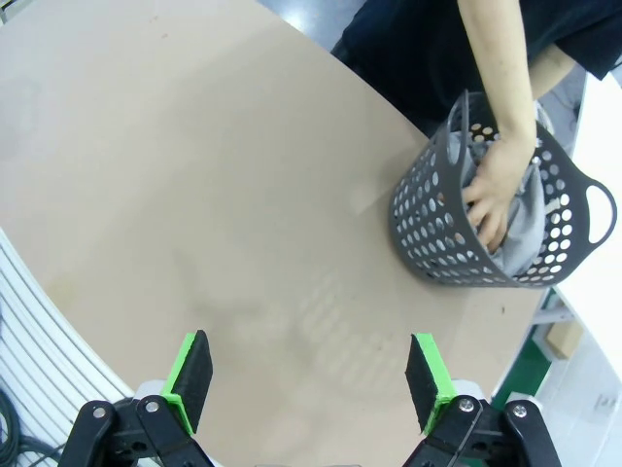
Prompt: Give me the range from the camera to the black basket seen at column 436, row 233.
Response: 37.8 centimeters

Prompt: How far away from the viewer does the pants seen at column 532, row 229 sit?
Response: 41.7 centimeters

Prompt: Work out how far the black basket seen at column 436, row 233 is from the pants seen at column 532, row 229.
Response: 16.5 centimeters

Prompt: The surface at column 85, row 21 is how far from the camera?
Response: 46.7 centimeters

